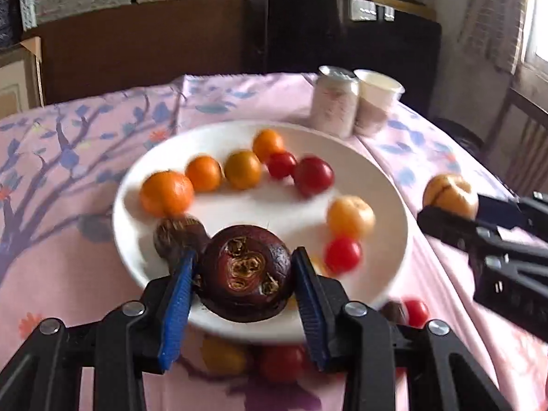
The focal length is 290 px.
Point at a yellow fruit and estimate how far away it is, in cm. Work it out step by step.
Position in the image: (243, 169)
Edges: (234, 152), (251, 187)
Apparent span = √((251 - 234)² + (187 - 152)²) = 39 px
Actual span ≈ 3.7 cm
Depth = focal length × actual span / apparent span = 290 × 3.7 / 39 = 27.5 cm
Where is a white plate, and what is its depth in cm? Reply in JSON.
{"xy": [274, 207], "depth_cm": 26.8}
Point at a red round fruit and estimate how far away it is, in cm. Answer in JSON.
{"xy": [344, 253], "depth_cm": 19.8}
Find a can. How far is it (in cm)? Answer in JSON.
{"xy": [336, 87], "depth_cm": 33.7}
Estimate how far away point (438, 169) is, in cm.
32.5
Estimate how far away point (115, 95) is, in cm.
46.5
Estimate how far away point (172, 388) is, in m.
0.142
